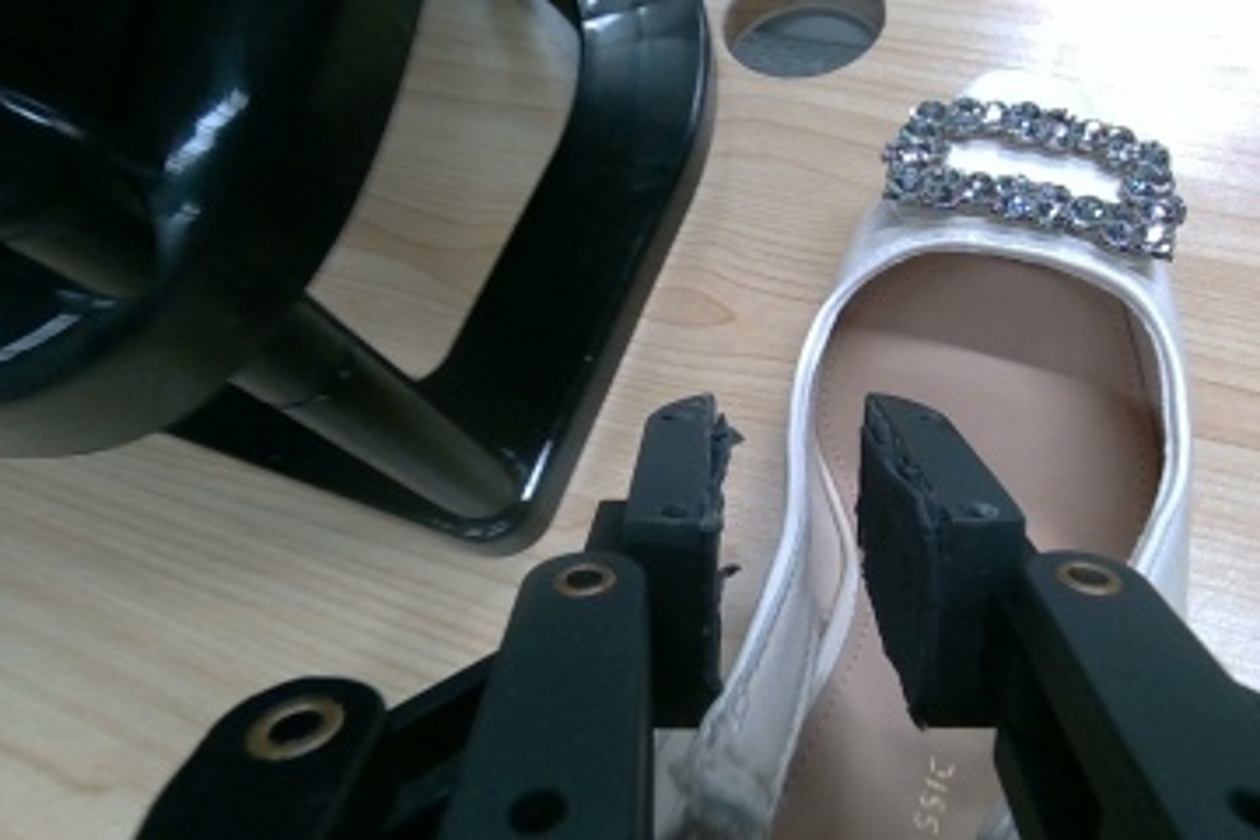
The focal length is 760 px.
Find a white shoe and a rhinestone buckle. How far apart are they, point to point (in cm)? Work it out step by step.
White shoe: at (992, 320), depth ~ 15.4 cm
Rhinestone buckle: at (1132, 225), depth ~ 13.7 cm
Gap across the image ~ 2.5 cm
Depth gap = 15.4 - 13.7 = 1.7 cm
Straight-line distance = sqrt(gap across the image**2 + depth gap**2) = sqrt(2.5**2 + 1.7**2) = 3.0 cm
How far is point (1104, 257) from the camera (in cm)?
13.7
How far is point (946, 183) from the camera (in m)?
0.144
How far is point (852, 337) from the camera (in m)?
0.166
